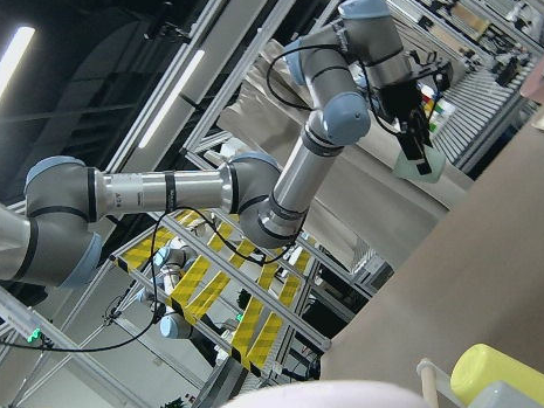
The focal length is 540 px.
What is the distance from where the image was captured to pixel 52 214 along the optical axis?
1.008 metres

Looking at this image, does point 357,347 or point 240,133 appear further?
point 240,133

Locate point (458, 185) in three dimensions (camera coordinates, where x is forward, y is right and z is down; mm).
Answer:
(2081, 719, -73)

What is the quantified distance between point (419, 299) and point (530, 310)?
49.3cm

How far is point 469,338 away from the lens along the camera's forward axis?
0.949m

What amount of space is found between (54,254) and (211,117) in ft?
4.499

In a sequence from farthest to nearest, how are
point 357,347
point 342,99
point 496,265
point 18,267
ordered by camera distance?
point 357,347 → point 496,265 → point 18,267 → point 342,99

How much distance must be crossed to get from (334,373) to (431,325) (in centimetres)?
47.6

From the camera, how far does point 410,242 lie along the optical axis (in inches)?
87.18

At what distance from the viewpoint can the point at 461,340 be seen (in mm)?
970

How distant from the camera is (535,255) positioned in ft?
3.070

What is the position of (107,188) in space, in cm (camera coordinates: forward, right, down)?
(111.1, -33.7, -3.1)

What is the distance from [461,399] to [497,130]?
5.715 ft

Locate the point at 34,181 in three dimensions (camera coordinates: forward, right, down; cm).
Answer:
(106.6, -46.6, -4.4)

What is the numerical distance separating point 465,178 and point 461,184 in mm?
33

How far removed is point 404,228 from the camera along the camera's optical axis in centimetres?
220.3

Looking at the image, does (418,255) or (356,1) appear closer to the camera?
(356,1)

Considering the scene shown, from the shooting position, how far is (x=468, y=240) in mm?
1281

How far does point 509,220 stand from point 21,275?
96.0 centimetres

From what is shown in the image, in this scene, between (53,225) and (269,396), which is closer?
(269,396)

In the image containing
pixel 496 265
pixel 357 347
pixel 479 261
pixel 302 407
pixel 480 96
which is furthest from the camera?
pixel 480 96

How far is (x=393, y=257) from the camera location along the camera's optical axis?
7.444 ft

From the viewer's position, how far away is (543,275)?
0.866 meters
